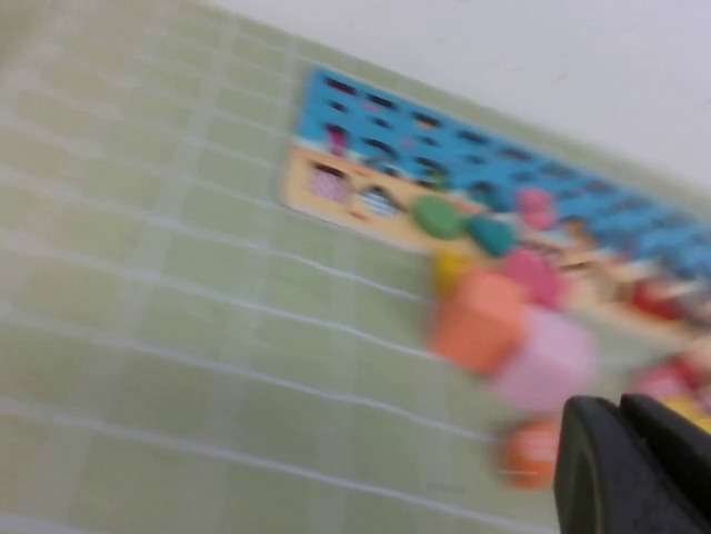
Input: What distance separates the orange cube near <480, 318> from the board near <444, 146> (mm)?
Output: Approx. 207 millimeters.
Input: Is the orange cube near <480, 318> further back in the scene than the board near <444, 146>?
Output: Nope.
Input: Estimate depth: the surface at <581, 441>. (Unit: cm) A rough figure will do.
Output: Approx. 10 centimeters.
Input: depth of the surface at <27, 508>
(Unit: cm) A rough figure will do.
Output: Approx. 20 centimeters.
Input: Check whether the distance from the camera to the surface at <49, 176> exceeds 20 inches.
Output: Nope.
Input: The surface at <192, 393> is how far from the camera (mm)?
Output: Approx. 258 millimeters.
